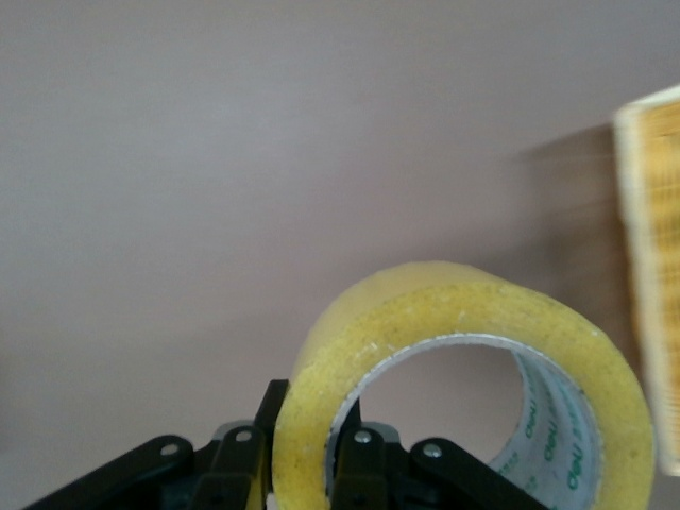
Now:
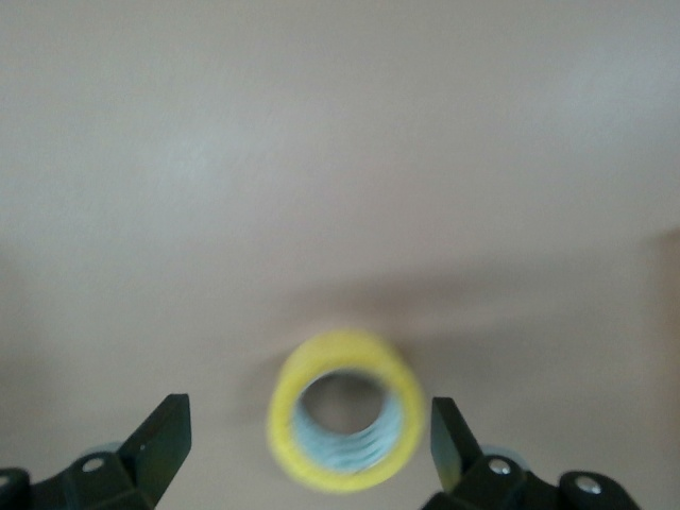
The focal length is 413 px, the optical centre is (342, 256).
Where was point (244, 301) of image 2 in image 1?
[116, 250]
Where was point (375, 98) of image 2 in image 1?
[202, 42]
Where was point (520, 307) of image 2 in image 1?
[372, 239]
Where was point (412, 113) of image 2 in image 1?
[240, 52]
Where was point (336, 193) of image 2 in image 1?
[180, 142]
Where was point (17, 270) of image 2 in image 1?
out of view
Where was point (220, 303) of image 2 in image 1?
[96, 254]
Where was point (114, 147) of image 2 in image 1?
out of view
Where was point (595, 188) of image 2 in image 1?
[440, 108]
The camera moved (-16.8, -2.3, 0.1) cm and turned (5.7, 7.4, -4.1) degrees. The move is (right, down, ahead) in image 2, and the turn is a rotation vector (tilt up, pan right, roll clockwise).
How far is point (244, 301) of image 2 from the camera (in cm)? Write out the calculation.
Same point in image 1: (116, 250)
Lens distortion: small
Without the rotation = (116, 250) rotated by (-5.7, -7.4, 4.1) degrees = (40, 273)
Parallax in x = 40 - 244 = -204 px
Pixels from centre = 40 - 342 = -302 px
Depth = (focal length * move right - pixels from centre * move ahead) / parallax = (413 * (-16.8) - (-302) * 0.1) / (-204) = (-6938.4 - (-30.2)) / (-204) = -6908.2 / (-204) = 33.9 cm
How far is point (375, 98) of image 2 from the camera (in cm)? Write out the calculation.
Same point in image 1: (202, 42)
Lens distortion: small
Without the rotation = (202, 42) rotated by (-5.7, -7.4, 4.1) degrees = (163, 71)
Parallax in x = 163 - 375 = -212 px
Pixels from centre = 163 - 342 = -179 px
Depth = (focal length * move right - pixels from centre * move ahead) / parallax = (413 * (-16.8) - (-179) * 0.1) / (-212) = (-6938.4 - (-17.9)) / (-212) = -6920.5 / (-212) = 32.6 cm
